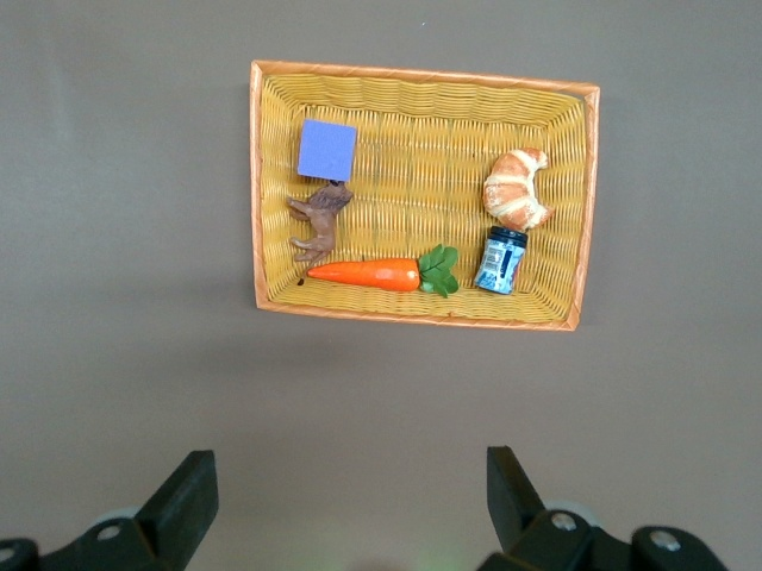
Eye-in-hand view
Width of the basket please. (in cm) 39.2 cm
